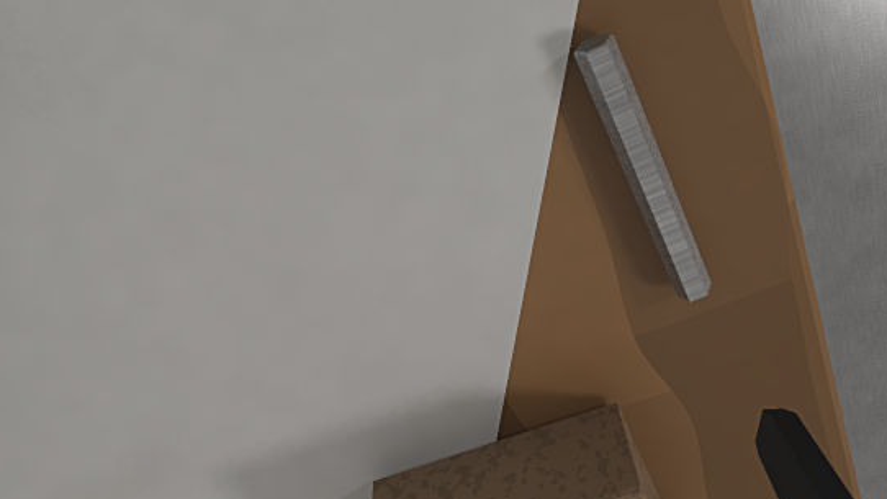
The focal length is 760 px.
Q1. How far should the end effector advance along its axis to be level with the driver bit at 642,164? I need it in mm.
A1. 64 mm

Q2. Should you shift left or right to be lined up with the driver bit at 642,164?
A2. Right

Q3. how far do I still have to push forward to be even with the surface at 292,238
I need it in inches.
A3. 2.7 in

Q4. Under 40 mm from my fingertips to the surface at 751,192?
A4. No

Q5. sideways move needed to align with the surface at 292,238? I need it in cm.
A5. Left 2.1 cm

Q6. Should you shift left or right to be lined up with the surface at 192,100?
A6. Left

